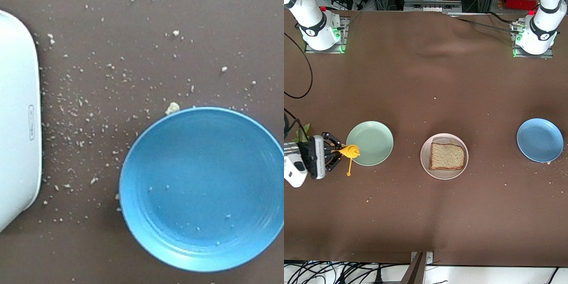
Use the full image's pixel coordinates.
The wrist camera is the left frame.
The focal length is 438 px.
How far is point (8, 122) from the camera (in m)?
0.40
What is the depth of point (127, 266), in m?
0.55
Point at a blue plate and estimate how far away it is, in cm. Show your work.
Position in the image: (207, 188)
Endpoints: (205, 107), (205, 272)
Apparent size = 272 − 107 = 165 px
Actual size ≈ 19.6 cm
Depth = focal length × actual size ÷ apparent size = 438 × 19.6 ÷ 165 = 52.0 cm
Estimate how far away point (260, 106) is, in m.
0.50
